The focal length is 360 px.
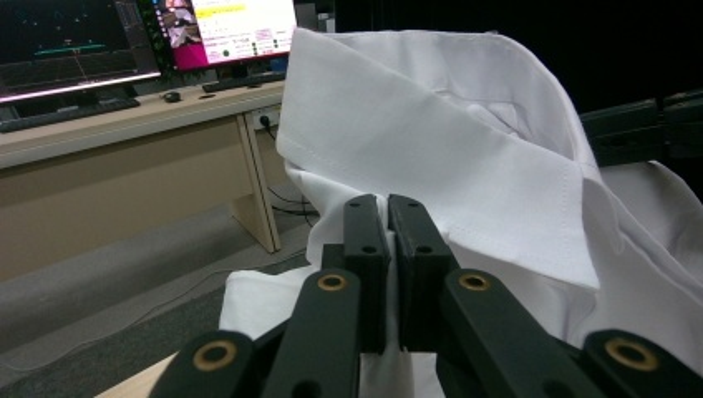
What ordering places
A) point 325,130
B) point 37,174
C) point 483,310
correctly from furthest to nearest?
point 37,174 > point 325,130 > point 483,310

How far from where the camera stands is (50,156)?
1.109m

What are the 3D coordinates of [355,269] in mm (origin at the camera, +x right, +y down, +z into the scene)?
(1, 15, 78)

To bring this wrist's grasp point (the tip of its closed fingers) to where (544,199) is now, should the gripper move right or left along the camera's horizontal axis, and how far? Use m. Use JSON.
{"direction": "right", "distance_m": 0.055}

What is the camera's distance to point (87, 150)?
1176mm

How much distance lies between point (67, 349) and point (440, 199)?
5.475ft

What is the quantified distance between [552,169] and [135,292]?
1.804m

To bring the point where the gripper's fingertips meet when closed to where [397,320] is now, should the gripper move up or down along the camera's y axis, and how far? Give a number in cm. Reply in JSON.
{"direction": "down", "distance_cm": 2.1}

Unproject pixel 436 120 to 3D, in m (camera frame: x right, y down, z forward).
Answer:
(0.034, -0.031, 0.141)

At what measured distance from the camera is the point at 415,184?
0.131 meters

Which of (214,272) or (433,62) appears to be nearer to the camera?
(433,62)

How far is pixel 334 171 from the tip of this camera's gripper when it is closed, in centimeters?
2.9

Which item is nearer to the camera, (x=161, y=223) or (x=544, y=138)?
(x=544, y=138)

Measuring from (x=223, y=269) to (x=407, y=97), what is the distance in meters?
1.677

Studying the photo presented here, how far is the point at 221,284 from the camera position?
1558 mm

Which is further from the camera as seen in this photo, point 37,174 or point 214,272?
point 214,272

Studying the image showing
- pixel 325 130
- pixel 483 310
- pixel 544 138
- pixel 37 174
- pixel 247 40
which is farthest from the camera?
pixel 247 40

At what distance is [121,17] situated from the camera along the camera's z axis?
1438mm

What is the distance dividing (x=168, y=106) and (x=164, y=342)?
862 millimetres

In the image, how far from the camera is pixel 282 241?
1822mm

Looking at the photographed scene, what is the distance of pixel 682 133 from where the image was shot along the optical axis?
12.7 centimetres

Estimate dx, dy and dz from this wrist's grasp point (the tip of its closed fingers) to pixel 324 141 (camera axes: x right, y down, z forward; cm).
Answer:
(-2.0, -2.9, 2.3)

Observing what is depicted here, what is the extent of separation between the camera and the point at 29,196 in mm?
1130

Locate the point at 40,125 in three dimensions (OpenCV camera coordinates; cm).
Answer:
(-112.2, -26.8, 128.9)

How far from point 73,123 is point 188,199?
1.503ft

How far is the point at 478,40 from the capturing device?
0.174 meters

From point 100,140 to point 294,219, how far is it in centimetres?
101.9
